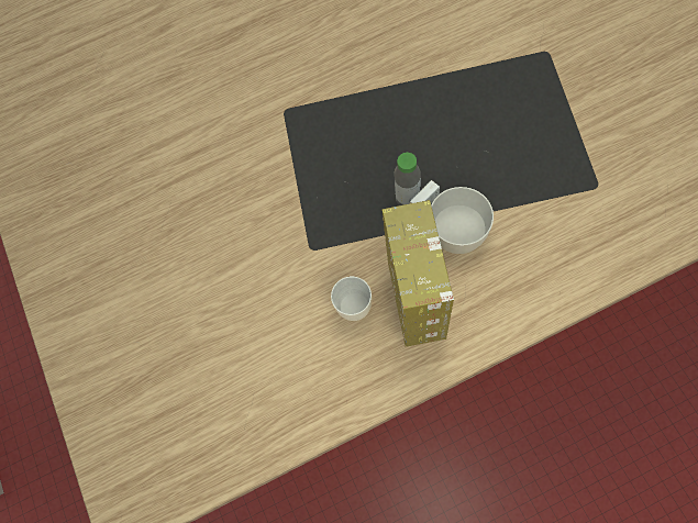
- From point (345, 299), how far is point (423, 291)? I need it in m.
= 0.257
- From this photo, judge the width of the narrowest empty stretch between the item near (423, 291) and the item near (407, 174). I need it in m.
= 0.091
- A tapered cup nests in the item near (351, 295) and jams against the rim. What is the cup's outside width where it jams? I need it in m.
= 0.061
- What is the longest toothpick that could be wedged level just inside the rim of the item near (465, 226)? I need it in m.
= 0.099
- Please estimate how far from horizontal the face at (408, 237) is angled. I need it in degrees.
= 0
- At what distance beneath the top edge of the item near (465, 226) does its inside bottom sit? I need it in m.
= 0.054
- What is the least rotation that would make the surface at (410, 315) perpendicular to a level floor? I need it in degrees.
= 0
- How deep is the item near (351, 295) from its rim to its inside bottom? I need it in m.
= 0.060
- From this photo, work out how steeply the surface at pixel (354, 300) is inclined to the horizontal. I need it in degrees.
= 0
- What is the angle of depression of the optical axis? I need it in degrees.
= 69
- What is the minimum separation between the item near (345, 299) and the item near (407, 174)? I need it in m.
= 0.164
